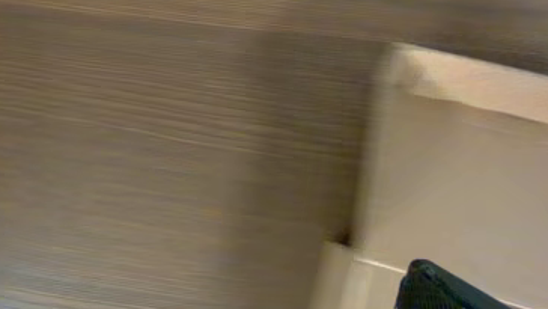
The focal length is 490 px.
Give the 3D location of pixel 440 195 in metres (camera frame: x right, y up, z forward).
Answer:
(0.107, -0.026, 0.344)

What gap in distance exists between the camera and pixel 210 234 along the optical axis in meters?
0.41

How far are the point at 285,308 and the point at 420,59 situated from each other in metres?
0.21

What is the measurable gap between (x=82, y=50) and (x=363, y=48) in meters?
0.24

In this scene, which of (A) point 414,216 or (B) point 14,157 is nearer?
(A) point 414,216

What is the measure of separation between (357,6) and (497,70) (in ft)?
0.42

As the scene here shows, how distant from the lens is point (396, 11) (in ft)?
1.38

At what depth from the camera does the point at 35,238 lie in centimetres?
39.8

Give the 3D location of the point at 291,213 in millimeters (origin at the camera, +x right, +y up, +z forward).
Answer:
(12, -47, 408)

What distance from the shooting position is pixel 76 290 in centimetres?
39.7

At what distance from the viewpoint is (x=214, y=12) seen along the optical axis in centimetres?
41.5

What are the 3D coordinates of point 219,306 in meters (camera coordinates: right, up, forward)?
(-0.045, -0.122, 0.402)

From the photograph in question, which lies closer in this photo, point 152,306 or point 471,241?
point 471,241

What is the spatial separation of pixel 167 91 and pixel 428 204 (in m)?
0.22

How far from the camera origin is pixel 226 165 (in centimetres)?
40.8

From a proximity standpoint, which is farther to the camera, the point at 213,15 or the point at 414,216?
the point at 213,15

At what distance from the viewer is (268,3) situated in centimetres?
41.7

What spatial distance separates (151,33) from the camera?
0.41m

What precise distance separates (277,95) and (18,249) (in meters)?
0.26

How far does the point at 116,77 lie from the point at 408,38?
0.25 m

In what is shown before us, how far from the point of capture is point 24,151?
40.2cm
